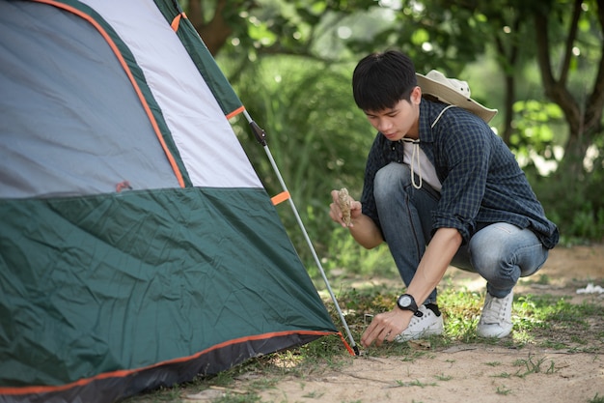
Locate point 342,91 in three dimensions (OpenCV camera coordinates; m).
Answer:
(0.32, -0.88, 6.25)

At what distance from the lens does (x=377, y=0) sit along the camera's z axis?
5715mm

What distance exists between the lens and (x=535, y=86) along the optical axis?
7.51 m

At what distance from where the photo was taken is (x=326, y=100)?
623 centimetres

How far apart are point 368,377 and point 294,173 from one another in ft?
11.1

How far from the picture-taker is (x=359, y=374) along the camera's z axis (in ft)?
8.59

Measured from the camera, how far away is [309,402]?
92.0 inches

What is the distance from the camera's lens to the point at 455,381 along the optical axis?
255 centimetres

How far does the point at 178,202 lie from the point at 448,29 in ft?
14.5

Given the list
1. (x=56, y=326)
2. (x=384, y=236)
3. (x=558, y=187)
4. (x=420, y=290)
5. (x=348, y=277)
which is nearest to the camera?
(x=56, y=326)

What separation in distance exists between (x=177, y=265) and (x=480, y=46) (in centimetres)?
411

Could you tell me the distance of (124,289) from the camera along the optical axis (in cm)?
238

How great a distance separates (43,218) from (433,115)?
1.44m

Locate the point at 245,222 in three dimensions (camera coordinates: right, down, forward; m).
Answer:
(-0.20, 0.07, 2.77)

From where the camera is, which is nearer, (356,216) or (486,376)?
(486,376)

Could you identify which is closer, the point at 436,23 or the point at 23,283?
the point at 23,283

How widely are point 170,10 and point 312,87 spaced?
3.42 meters

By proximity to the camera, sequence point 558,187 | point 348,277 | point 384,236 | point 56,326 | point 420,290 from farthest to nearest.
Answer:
1. point 558,187
2. point 348,277
3. point 384,236
4. point 420,290
5. point 56,326

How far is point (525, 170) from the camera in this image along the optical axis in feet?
21.4

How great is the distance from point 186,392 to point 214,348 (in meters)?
0.16

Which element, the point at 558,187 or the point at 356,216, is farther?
the point at 558,187

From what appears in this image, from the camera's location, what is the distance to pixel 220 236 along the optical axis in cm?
267

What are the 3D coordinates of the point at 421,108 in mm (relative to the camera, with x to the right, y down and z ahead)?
(444, -345, 2922)
